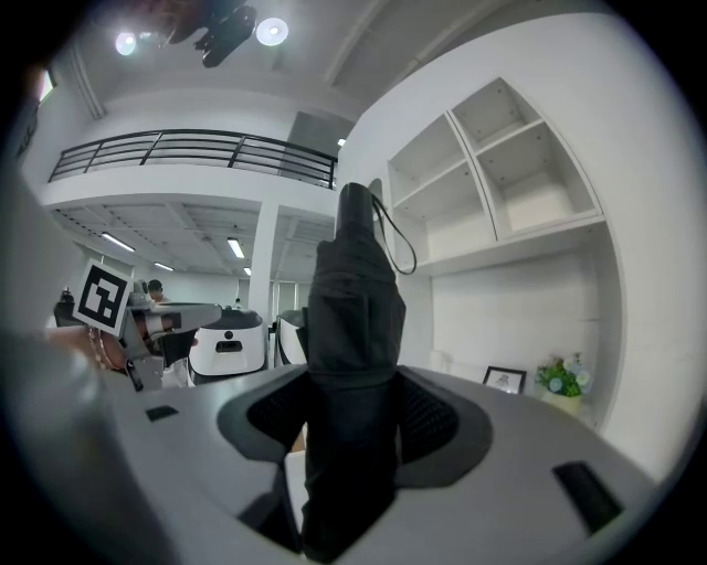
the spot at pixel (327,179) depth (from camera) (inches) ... 99.9
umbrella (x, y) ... (355,330)
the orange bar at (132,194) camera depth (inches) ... Not visible
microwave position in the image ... Not visible
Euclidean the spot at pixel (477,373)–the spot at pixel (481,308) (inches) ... 10.9
